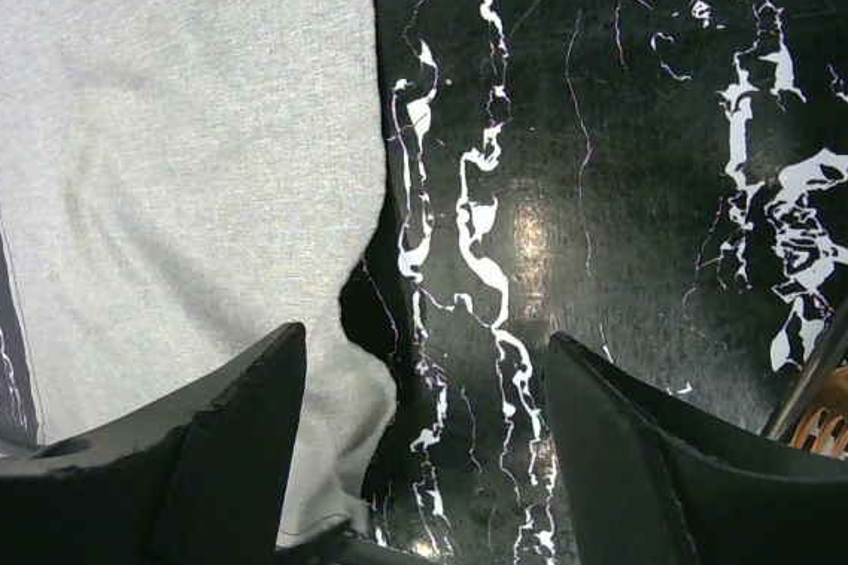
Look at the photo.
How far is the cloth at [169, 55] in front of your fingers, counting only the direction they point?
A: 0.283 metres
B: 0.587 metres

A

Does the cloth appear on the left or right relative to the tool tip?
A: right
B: left

B

